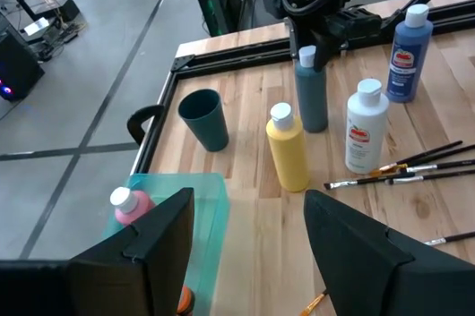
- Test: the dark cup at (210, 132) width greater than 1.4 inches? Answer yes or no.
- Yes
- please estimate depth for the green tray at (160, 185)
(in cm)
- Roughly 52.4 centimetres.
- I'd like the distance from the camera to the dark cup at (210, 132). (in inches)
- Looks like 21.0 inches.
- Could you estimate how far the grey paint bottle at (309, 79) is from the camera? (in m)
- 0.450 metres or so.
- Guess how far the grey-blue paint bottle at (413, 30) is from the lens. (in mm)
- 428 millimetres, roughly.
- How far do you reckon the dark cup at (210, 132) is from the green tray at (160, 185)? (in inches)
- roughly 5.2 inches
